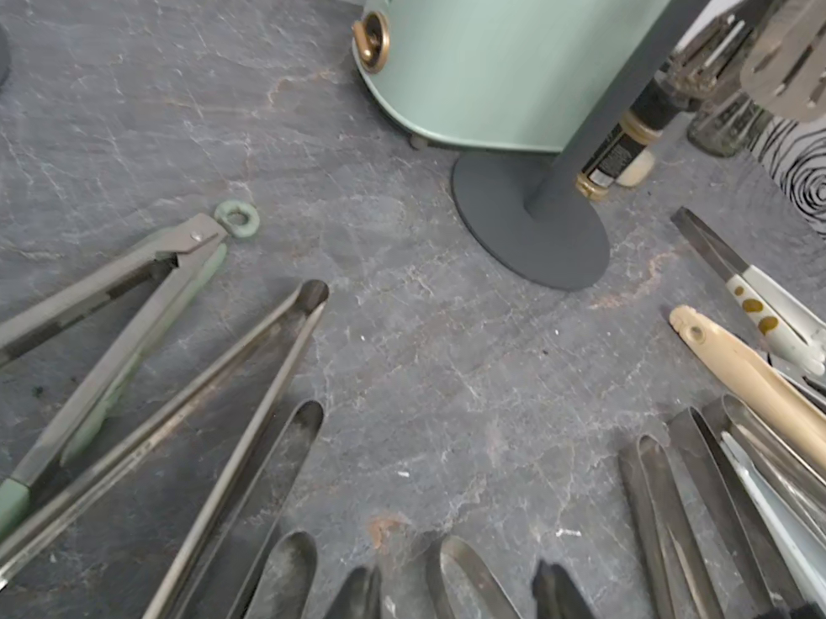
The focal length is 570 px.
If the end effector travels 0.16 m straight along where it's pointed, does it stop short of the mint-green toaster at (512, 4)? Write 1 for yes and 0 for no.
1

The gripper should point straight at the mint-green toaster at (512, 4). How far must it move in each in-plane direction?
right by 0.037 m, up by 0.065 m

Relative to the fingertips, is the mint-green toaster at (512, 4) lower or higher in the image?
higher

